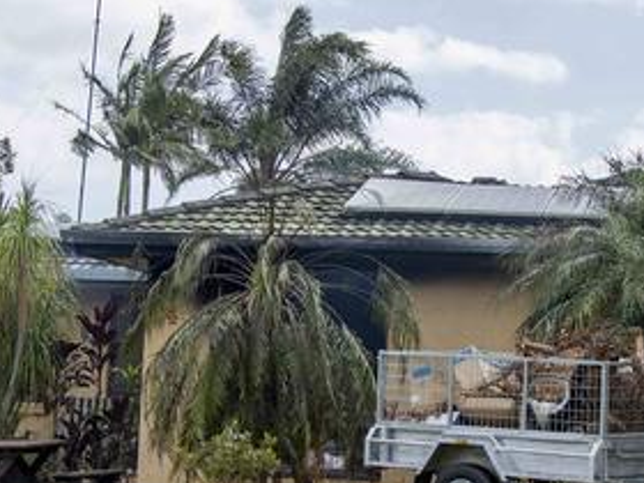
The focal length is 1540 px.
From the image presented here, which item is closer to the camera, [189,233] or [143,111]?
[189,233]

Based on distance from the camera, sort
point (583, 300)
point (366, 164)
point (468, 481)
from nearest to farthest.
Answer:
point (468, 481)
point (583, 300)
point (366, 164)

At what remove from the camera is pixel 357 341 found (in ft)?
53.0

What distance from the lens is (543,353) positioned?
523 inches

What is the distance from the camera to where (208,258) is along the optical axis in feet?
53.7

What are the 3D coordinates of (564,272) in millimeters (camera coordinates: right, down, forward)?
(2408, 308, 15242)

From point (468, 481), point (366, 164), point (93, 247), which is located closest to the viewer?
point (468, 481)

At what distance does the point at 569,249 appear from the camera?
1552 centimetres

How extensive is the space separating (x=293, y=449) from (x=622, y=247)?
12.8ft

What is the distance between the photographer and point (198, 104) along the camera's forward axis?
130 ft

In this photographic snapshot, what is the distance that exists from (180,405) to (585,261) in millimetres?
4293

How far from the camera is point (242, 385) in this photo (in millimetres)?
15438

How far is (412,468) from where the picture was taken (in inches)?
513

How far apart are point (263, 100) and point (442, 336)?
22085mm

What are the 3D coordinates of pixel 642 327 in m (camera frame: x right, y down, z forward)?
(3.07, 0.82, 14.66)

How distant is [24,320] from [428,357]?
5.87 m

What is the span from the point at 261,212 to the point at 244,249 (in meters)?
1.52

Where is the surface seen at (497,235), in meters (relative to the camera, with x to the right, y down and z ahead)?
(1.97, -0.06, 17.26)

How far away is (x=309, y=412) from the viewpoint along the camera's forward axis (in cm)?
1548

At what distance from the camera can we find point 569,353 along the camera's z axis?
13.3m

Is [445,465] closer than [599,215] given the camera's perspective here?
Yes

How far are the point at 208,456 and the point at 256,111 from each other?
25094mm

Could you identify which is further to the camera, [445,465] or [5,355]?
[5,355]
